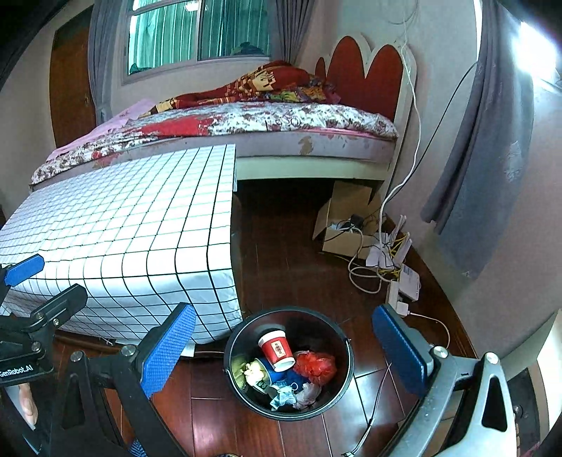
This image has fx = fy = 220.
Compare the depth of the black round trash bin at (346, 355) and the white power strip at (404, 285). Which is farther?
the white power strip

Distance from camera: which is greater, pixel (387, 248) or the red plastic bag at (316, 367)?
pixel (387, 248)

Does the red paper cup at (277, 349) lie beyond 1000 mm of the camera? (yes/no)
no

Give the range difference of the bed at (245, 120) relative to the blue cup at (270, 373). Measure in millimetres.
251 mm

